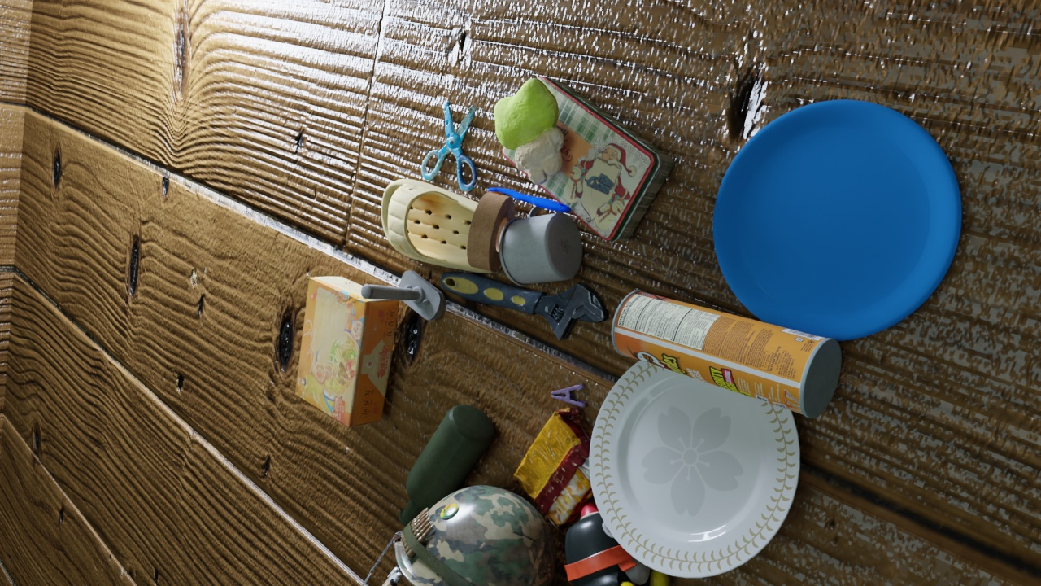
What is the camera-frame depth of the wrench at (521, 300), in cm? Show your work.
Edge pixels: (446, 291), (603, 306)
True span across the view: about 20.4 cm
Span in the image = sqrt((603 - 446)^2 + (306 - 291)^2) = 158 px
Focal length: about 750 px
Distance = focal length * true span / span in the image = 750 * 20.4 / 158 = 96.8 cm
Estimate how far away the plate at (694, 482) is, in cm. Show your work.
Edge pixels: (688, 375), (688, 578)
True span across the view: about 21.4 cm
Span in the image = 578 - 375 = 203 px
Distance = focal length * true span / span in the image = 750 * 21.4 / 203 = 79.1 cm
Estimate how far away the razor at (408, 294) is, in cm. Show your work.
Edge pixels: (363, 285), (443, 313)
True span across the view: about 11.9 cm
Span in the image = sqrt((443 - 363)^2 + (313 - 285)^2) = 85 px
Distance = focal length * true span / span in the image = 750 * 11.9 / 85 = 105.0 cm
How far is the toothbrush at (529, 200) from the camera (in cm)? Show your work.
Edge pixels: (489, 187), (570, 210)
True span across the view: about 10.5 cm
Span in the image = sqrt((570 - 489)^2 + (210 - 187)^2) = 84 px
Distance = focal length * true span / span in the image = 750 * 10.5 / 84 = 93.8 cm
